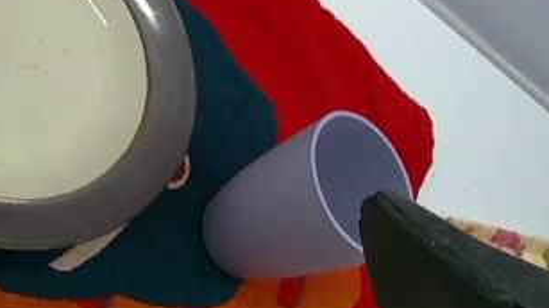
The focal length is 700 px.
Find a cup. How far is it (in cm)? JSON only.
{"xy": [290, 210], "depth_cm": 34.7}
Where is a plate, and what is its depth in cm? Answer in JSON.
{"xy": [156, 13], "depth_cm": 42.0}
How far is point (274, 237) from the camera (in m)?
0.362
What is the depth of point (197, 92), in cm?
44.8
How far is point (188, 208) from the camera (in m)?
0.412
